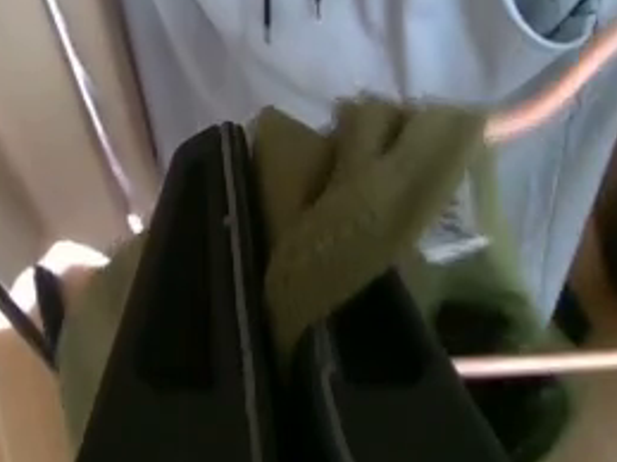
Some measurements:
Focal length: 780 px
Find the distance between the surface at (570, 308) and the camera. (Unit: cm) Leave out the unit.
124.2
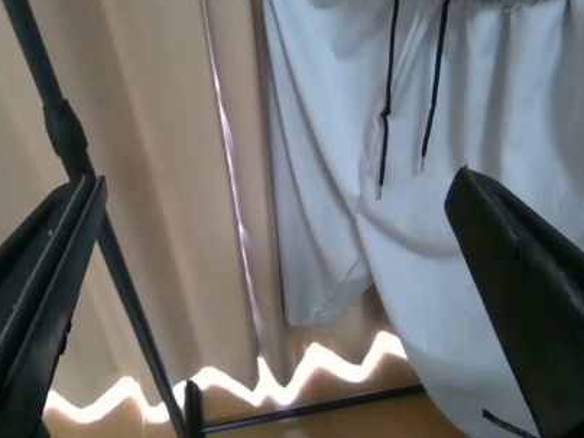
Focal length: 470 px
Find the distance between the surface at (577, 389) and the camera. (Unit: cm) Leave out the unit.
11.2
